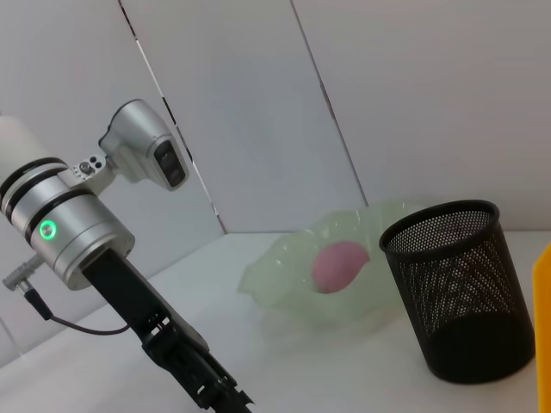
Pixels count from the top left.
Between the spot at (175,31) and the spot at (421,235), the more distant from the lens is the spot at (175,31).
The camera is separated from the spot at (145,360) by 60.8 centimeters.
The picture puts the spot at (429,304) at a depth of 34.9 centimeters.
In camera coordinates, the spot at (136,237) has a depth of 92.2 centimeters.
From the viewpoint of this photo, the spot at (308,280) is 59.2 centimeters away.
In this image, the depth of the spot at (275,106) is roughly 73.3 centimeters.
